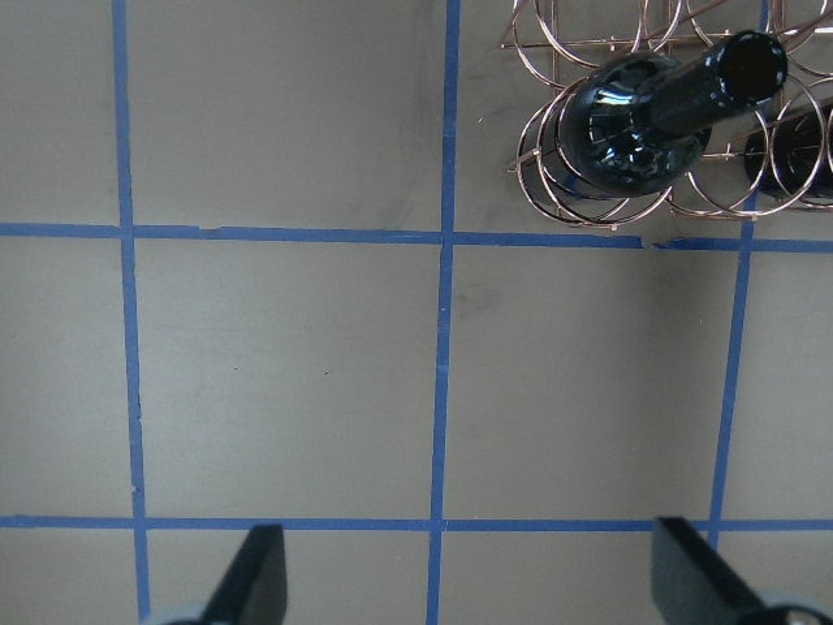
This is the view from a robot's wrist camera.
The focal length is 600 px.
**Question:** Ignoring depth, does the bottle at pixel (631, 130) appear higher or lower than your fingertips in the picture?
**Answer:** The bottle at pixel (631, 130) is higher in the picture.

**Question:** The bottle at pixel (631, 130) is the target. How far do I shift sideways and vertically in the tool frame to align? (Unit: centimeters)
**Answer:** It's 8.8 centimeters right and 13.3 centimeters up.

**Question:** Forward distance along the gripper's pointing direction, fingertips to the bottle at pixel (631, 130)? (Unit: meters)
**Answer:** Approximately 0.136 meters.

